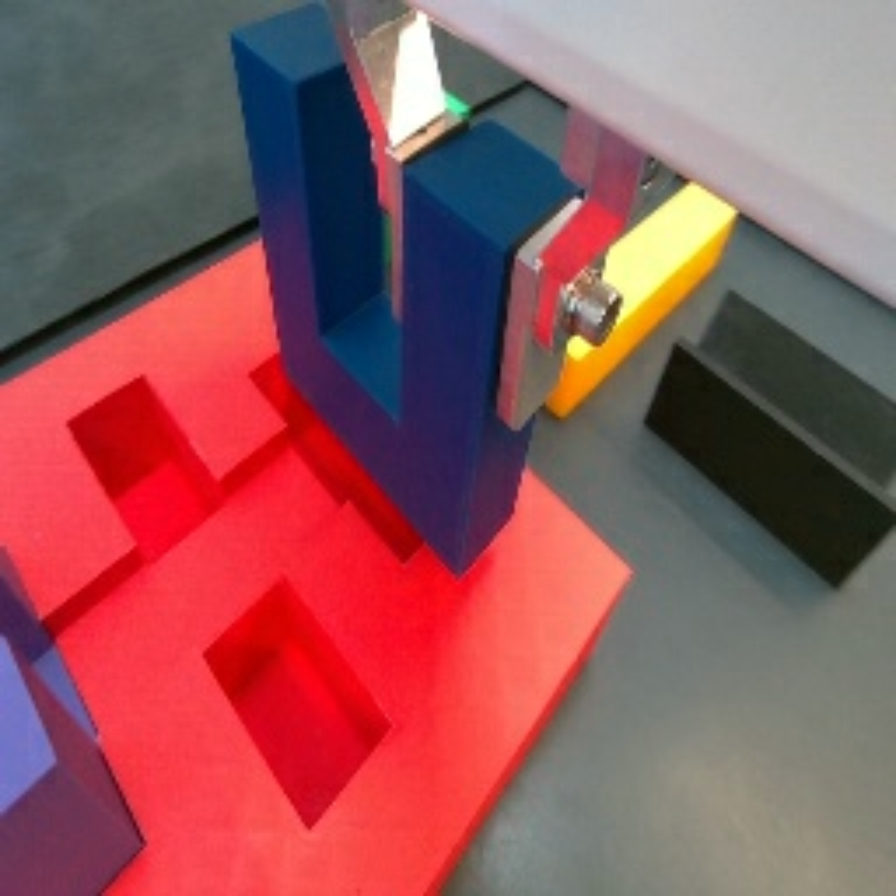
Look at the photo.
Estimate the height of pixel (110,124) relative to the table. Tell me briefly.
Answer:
It's 60 millimeters up.
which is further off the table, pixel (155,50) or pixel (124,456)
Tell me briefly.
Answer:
It's pixel (155,50).
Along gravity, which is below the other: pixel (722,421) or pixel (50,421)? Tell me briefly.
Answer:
Pixel (722,421) is lower.
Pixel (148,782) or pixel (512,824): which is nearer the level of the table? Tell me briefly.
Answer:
It's pixel (512,824).
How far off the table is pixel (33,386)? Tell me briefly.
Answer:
It's 53 millimeters up.
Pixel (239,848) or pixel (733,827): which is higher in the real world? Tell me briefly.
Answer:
It's pixel (239,848).
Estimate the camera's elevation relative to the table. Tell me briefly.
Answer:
It's 229 millimeters up.
